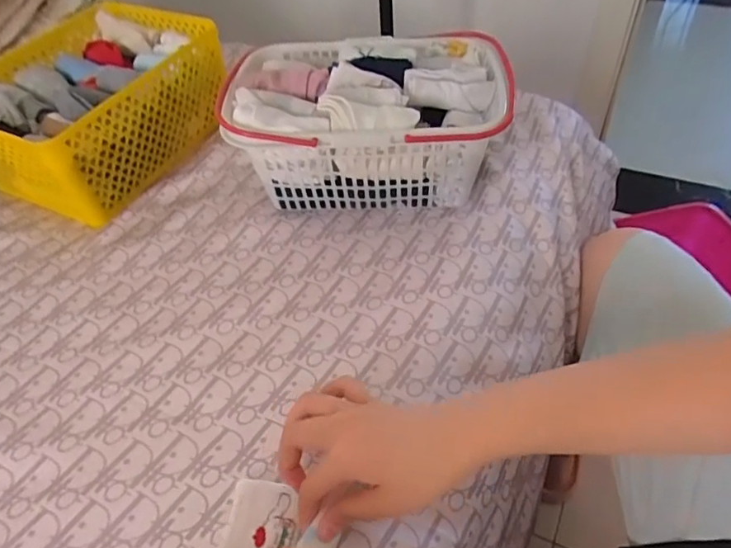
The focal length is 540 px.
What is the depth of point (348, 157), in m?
0.52
